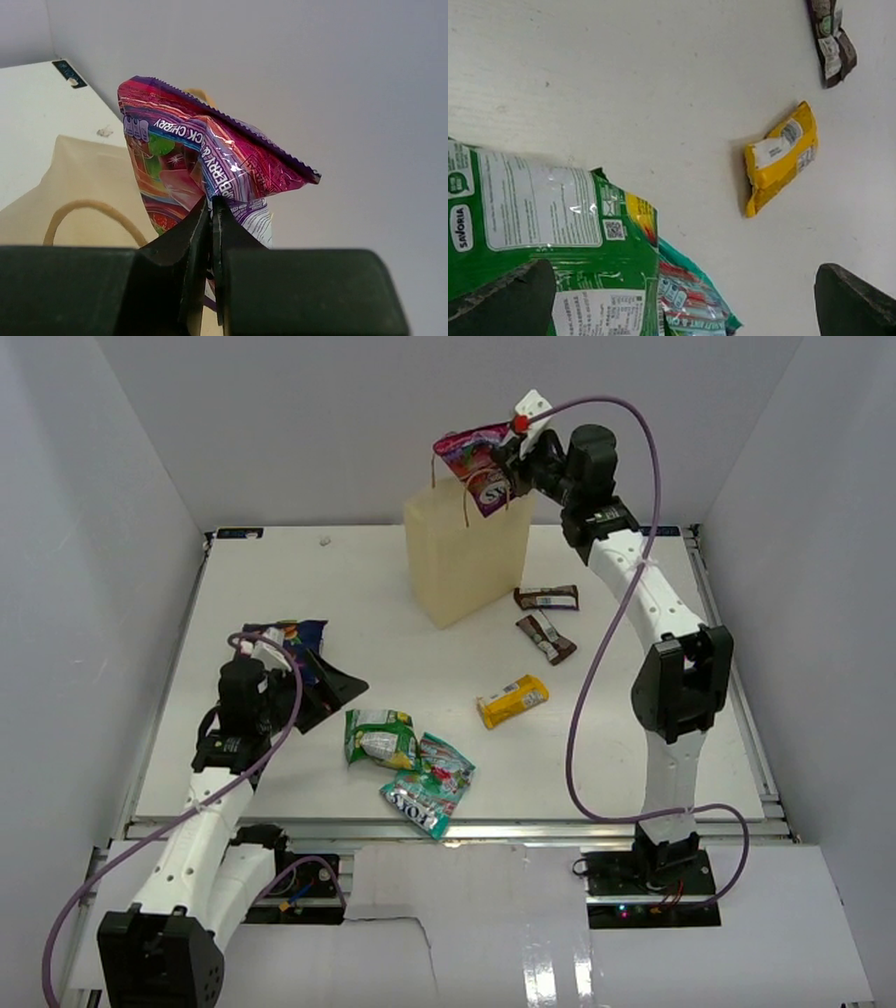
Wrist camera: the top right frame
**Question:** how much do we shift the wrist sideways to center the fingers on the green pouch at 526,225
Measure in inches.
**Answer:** 3.0 in to the left.

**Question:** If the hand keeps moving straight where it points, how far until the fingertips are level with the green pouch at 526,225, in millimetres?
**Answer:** ~59 mm.

